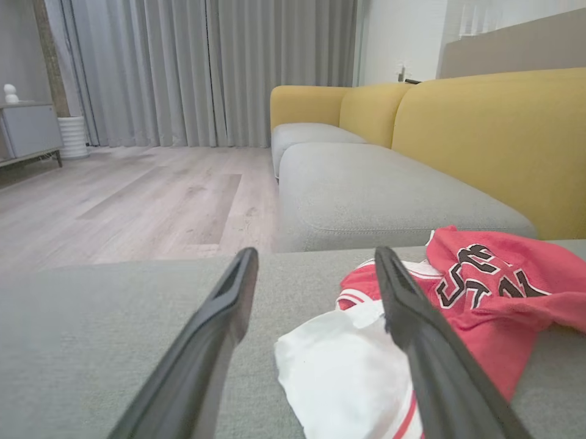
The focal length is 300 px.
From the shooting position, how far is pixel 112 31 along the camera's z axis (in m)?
3.105

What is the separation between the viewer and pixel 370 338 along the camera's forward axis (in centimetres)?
20.3

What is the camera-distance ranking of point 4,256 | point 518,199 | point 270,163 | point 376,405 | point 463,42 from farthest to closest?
point 270,163, point 463,42, point 4,256, point 518,199, point 376,405

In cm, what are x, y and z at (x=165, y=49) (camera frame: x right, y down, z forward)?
(-130.7, -174.8, 319.3)

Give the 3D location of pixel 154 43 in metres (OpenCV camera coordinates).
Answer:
(-1.405, -1.799, 3.173)

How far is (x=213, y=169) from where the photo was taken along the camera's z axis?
2484mm

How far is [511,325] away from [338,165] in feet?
2.626

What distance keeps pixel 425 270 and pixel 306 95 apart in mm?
2611

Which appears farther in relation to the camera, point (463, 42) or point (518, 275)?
point (463, 42)

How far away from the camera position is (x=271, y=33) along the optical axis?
10.603 ft

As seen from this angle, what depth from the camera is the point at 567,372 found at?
0.656 ft

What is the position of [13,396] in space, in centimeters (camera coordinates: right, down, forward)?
(-19.7, 12.5, 20.7)

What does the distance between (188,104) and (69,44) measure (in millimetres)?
1236

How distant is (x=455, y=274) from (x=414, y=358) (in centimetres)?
22.1

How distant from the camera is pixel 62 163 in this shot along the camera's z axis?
2621 mm

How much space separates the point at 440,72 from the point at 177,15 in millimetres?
2735

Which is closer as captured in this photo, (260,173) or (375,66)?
(260,173)

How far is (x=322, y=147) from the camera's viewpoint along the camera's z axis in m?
1.318

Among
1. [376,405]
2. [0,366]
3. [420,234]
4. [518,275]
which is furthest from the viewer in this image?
[420,234]

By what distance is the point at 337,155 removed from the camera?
110.8cm

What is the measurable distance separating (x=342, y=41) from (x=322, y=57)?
276mm

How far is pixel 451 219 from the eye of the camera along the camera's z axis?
60.1cm

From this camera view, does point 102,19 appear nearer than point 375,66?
No
